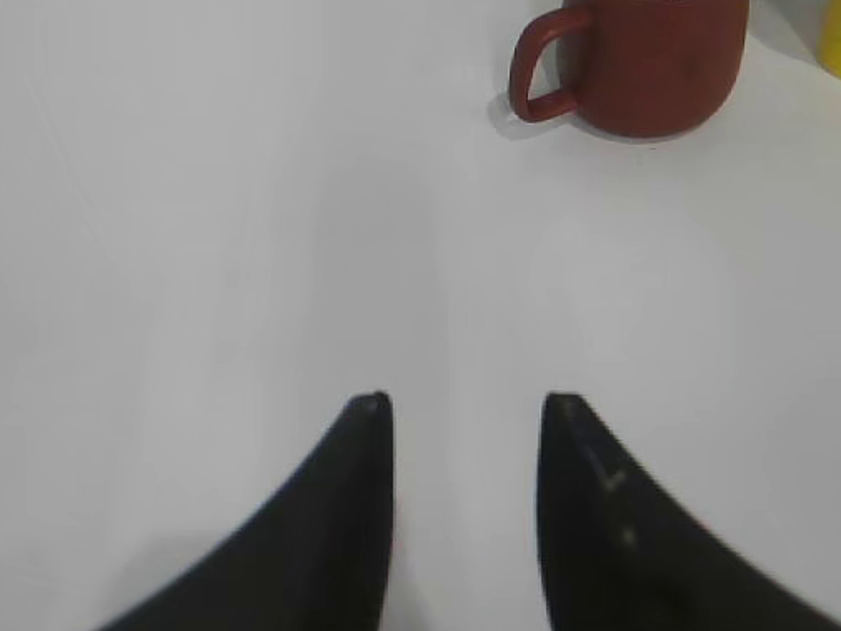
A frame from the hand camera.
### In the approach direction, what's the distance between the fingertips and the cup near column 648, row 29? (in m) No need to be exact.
Around 0.26 m to go.

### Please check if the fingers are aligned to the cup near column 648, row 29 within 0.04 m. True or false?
false

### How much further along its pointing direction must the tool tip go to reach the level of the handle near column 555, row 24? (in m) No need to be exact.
Around 0.27 m forward.

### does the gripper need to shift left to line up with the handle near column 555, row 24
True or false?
false

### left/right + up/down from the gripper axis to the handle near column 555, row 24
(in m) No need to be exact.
The gripper should go 0.04 m right and 0.03 m up.

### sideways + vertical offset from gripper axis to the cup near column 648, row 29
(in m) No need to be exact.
In the gripper's frame, pointing the fingers straight at the cup near column 648, row 29 calls for a shift of 0.08 m right and 0.03 m up.

